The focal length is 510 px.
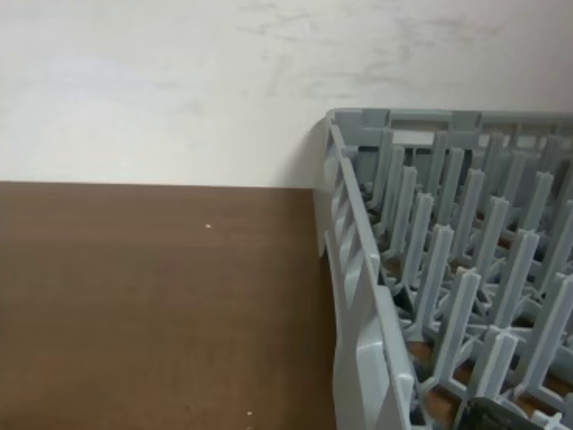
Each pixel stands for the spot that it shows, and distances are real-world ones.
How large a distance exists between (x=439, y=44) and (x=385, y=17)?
65 millimetres

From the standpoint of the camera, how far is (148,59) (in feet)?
1.834

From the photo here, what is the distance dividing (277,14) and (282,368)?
371 millimetres

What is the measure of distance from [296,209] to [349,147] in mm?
90

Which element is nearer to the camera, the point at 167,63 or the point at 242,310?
the point at 242,310

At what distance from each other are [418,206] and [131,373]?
0.838 ft

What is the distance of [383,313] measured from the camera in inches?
9.86

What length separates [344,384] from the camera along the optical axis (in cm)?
30.2

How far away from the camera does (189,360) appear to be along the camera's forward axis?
354 mm

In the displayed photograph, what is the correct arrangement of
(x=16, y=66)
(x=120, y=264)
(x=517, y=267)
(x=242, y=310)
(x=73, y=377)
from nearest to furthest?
1. (x=73, y=377)
2. (x=517, y=267)
3. (x=242, y=310)
4. (x=120, y=264)
5. (x=16, y=66)

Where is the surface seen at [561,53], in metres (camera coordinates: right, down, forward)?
(0.281, -0.167, 0.580)

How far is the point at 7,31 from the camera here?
53.5cm

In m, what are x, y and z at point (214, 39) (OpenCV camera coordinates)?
(-0.080, -0.191, 0.553)

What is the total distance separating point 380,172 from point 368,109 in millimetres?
80

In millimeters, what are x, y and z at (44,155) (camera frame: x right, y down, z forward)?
(-304, -77, 602)

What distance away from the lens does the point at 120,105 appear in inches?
22.83

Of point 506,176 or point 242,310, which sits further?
point 506,176

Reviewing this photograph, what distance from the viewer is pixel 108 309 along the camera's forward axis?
1.304ft

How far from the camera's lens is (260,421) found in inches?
12.28

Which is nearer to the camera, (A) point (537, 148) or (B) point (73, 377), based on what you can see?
(B) point (73, 377)

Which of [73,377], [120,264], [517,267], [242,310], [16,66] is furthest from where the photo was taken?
[16,66]

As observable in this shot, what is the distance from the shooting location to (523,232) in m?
0.364

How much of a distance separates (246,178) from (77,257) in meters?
0.240
